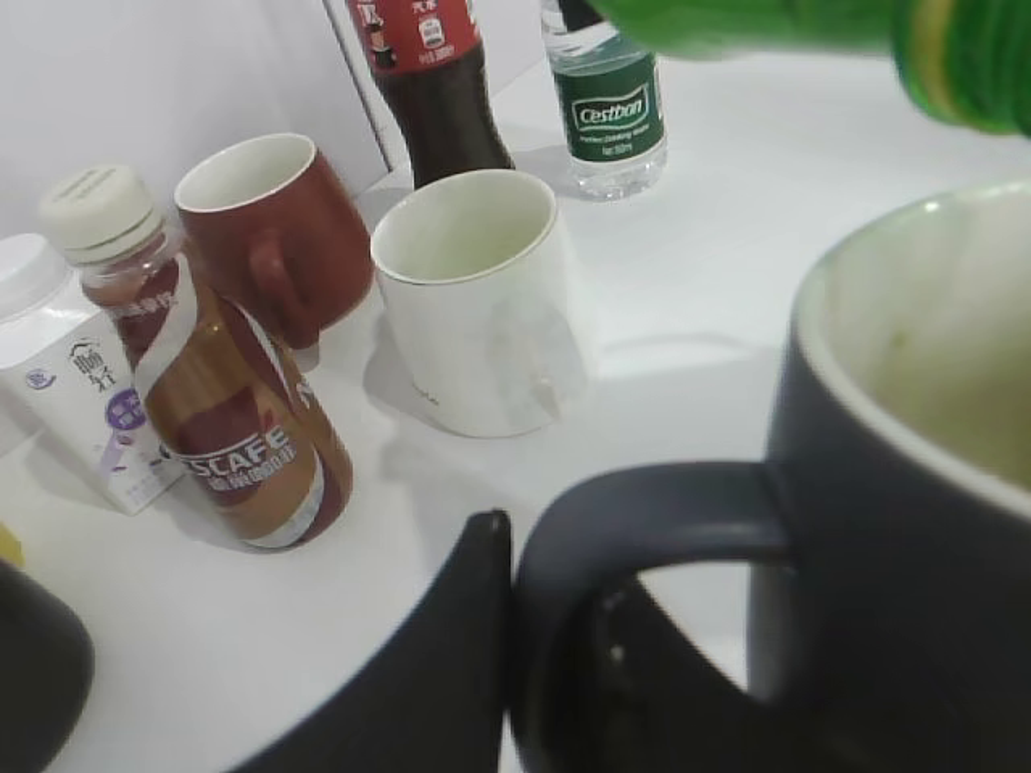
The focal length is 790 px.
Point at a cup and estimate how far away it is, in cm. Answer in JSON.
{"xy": [274, 224], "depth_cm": 40.6}
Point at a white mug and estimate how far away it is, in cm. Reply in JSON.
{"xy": [488, 310], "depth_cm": 30.5}
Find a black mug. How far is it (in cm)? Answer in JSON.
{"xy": [878, 524], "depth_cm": 7.3}
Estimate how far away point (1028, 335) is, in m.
0.12
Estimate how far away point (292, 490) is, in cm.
31.1
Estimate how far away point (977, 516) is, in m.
0.07
